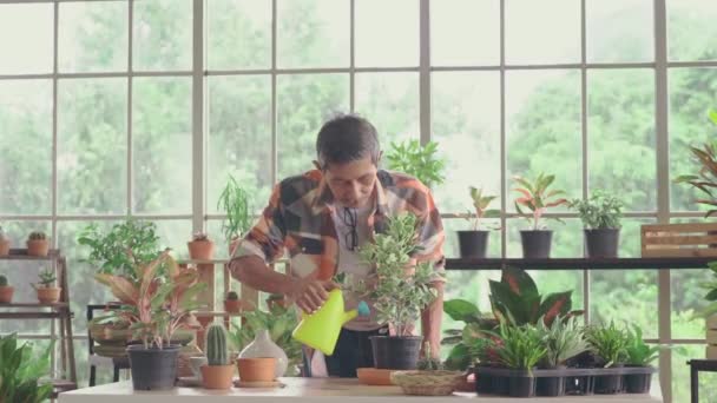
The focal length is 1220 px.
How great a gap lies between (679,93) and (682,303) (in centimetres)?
121

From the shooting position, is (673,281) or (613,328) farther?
(673,281)

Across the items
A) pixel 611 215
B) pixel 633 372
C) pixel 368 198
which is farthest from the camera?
pixel 611 215

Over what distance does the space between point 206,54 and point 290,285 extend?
4.43m

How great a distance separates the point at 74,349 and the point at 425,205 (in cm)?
457

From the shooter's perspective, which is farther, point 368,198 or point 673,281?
point 673,281

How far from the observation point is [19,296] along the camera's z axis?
25.4 feet

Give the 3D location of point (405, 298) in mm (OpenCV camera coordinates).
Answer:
(116, 243, 3062)

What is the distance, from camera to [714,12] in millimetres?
7043

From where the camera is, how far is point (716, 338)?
18.9 feet

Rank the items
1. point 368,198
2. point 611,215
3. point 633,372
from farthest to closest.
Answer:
point 611,215, point 368,198, point 633,372

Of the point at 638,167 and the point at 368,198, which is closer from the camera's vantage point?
the point at 368,198

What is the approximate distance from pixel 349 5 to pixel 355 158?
4.23m

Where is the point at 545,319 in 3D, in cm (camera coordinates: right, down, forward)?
(45, 28, 294)

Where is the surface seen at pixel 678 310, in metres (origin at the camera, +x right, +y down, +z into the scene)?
(1.83, 0.62, 6.98)

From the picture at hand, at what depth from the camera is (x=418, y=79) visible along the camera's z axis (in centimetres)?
727

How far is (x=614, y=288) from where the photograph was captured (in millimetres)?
7043

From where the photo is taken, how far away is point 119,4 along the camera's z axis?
7.62 m

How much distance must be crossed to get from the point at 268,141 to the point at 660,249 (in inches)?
95.2

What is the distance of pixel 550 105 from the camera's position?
7.13 meters

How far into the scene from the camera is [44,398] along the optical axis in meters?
2.76

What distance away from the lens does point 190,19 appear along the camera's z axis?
7523 mm

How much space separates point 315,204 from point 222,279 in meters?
3.92
